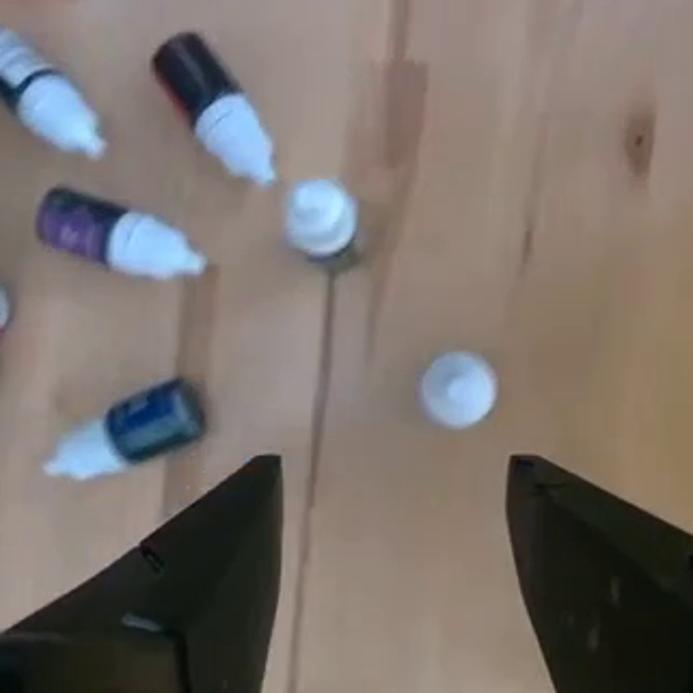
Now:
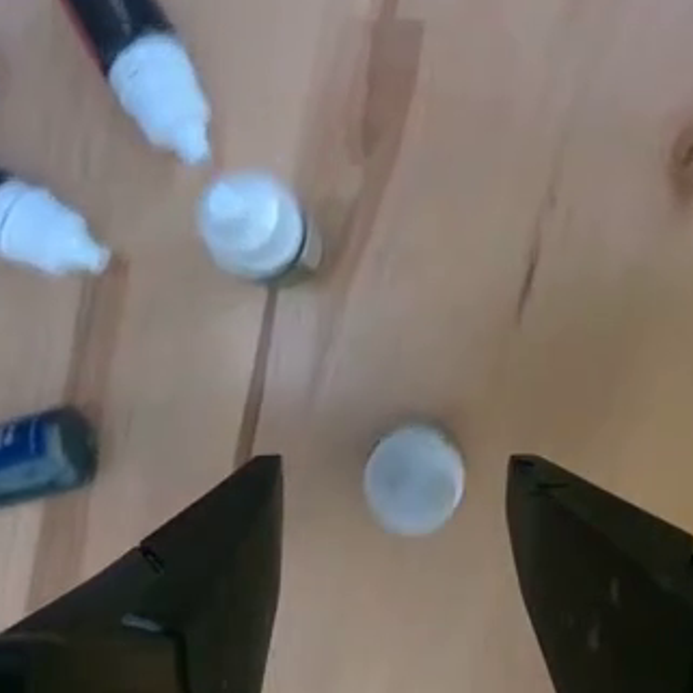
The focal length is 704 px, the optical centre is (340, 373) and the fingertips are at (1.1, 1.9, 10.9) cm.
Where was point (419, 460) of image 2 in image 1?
[463, 365]
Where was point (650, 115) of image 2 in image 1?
[605, 109]
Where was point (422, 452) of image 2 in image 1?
[463, 362]
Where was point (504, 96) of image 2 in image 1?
[493, 110]
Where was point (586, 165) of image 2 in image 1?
[561, 155]
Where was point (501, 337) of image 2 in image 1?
[510, 294]
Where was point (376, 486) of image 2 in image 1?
[431, 390]
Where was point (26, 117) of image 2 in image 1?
[132, 165]
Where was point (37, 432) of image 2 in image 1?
[165, 397]
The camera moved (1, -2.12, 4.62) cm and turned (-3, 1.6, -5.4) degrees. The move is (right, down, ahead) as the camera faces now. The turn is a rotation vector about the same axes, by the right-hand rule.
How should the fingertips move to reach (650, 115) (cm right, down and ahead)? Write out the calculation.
Match in image 1: (605, 109)
Lens distortion: small
Corrected for the turn = (605, 109) rotated by (3, -1.6, 5.4) degrees = (613, 95)
Shift in x = 613 - 650 = -37 px
Pixels from centre = 613 - 340 = 273 px
Depth = (focal length * move right - pixels from centre * move ahead) / shift = (704 * 1 - 273 * 4.62) / (-37) = (704 - 1261.26) / (-37) = -557.26 / (-37) = 15.1 cm
Right of the camera = (x - centre x) * depth / focal length = (650 - 340) * 15.1 / 704 = 6.6 cm
Down from the camera = (y - centre y) * depth / focal length = (115 - 373) * 15.1 / 704 = -5.5 cm
Offset = (right, down, depth) - fingertips = (6.6, -5.5, 15.1) - (1.1, 1.9, 10.9) = (5.5, -7.4, 4.2) cm
Would closing now pinch that exact spot? no
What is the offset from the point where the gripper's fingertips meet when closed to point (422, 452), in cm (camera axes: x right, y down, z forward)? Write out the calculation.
Match in image 1: (463, 362)
Lens distortion: small
Corrected for the turn = (463, 362) rotated by (3, -1.6, 5.4) degrees = (445, 336)
Shift in y = 336 - 452 = -116 px
Pixels from centre = 336 - 373 = -37 px
Depth = (focal length * move down - pixels from centre * move ahead) / shift = (704 * (-2.12) - (-37) * 4.62) / (-116) = (-1492.48 - (-170.94)) / (-116) = -1321.54 / (-116) = 11.4 cm
Right of the camera = (x - centre x) * depth / focal length = (422 - 340) * 11.4 / 704 = 1.3 cm
Down from the camera = (y - centre y) * depth / focal length = (452 - 373) * 11.4 / 704 = 1.3 cm
Offset = (right, down, depth) - fingertips = (1.3, 1.3, 11.4) - (1.1, 1.9, 10.9) = (0.2, -0.6, 0.5) cm
Would closing now pinch that exact spot? maybe
